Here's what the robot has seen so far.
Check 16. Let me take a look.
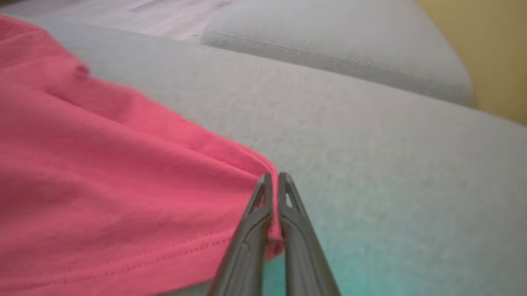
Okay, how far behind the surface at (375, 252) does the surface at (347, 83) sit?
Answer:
14.0 centimetres
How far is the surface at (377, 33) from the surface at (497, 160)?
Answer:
37.2 centimetres
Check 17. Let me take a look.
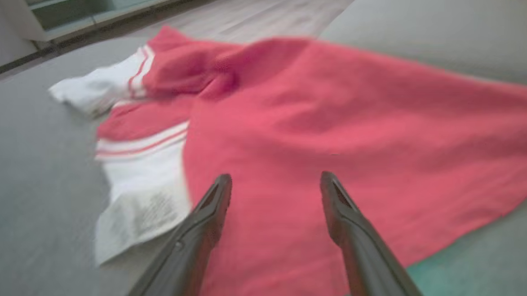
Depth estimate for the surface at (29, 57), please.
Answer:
162.4 centimetres
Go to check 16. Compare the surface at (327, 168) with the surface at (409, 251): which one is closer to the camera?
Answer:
The surface at (409, 251)
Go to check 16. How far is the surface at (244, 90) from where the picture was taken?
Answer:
21.1 centimetres
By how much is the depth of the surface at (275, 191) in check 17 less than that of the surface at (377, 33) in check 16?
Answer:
33.8 centimetres
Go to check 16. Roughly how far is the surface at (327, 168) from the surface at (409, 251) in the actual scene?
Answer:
6.6 centimetres
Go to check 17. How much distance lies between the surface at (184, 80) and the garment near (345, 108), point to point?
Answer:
14.2 centimetres
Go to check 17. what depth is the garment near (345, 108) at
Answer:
14.2 centimetres
